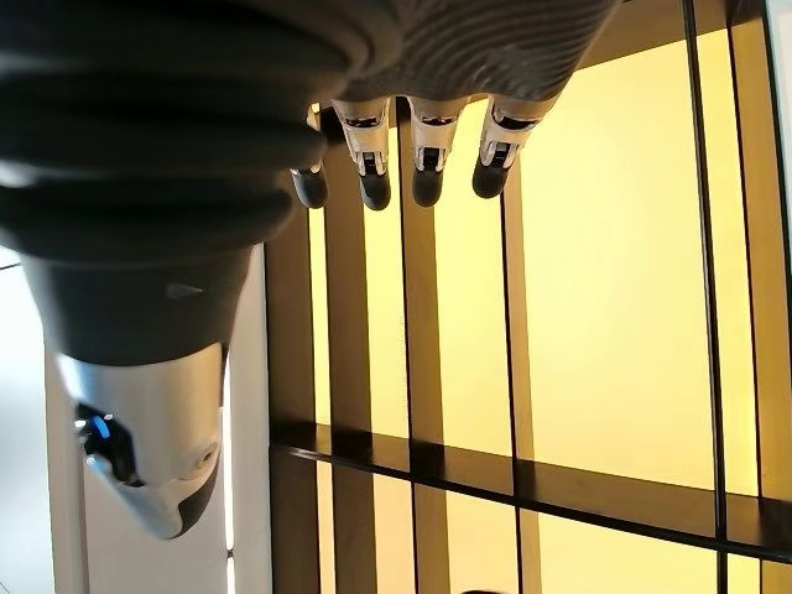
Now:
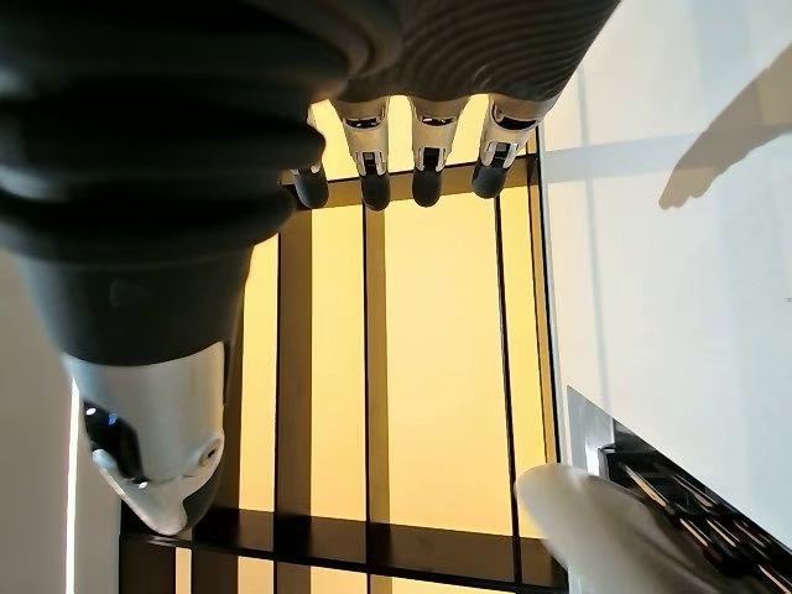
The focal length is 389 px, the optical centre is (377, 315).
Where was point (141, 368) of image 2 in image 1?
on the gripper
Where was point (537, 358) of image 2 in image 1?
[754, 264]
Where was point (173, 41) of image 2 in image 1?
on the gripper
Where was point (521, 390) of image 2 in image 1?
[726, 308]
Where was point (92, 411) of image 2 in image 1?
on the gripper
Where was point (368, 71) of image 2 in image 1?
on the gripper
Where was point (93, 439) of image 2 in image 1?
on the gripper
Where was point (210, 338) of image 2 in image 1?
on the gripper
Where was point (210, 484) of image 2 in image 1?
on the gripper
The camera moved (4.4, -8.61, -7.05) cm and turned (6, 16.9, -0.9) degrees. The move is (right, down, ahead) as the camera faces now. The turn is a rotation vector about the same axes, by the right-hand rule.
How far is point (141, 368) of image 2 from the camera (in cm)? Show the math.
In image 1: it moves with the camera, so can't triangulate
Depth by eye ~ 6.1 cm
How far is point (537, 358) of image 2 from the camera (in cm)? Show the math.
In image 1: (754, 264)
Lens distortion: small
Without the rotation = (754, 264) rotated by (-6, -16.9, 0.9) degrees = (576, 315)
Shift in y = 315 - 358 = -43 px
Pixels from centre = 315 - 315 = 0 px
Depth = (focal length * move down - pixels from centre * move ahead) / shift = (389 * (-8.61) - 0 * (-7.05)) / (-43) = (-3349.29 - 0) / (-43) = -3349.29 / (-43) = 77.9 cm
